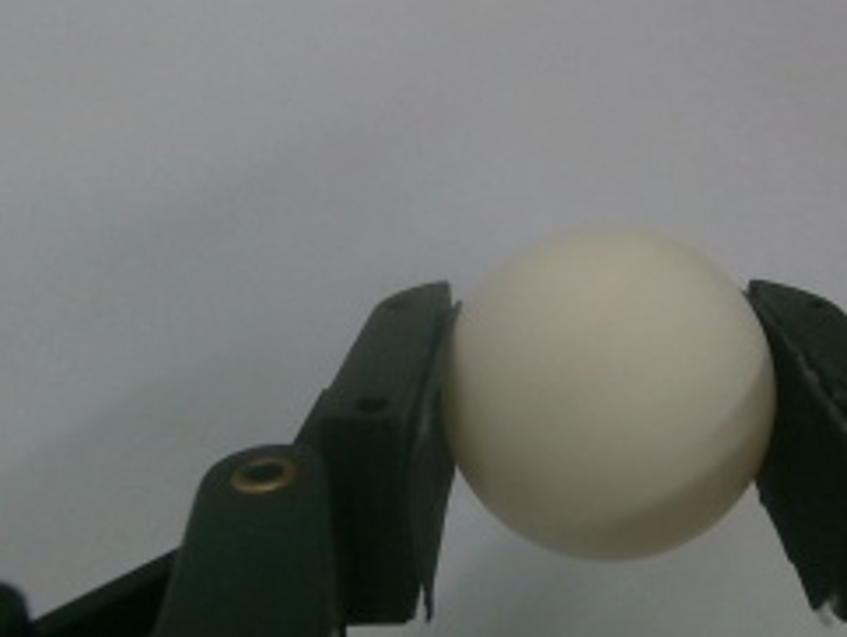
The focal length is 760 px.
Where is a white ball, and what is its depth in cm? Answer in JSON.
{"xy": [610, 407], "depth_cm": 7.0}
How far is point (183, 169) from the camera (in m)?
0.193
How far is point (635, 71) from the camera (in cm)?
25.6
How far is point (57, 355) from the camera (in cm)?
15.9
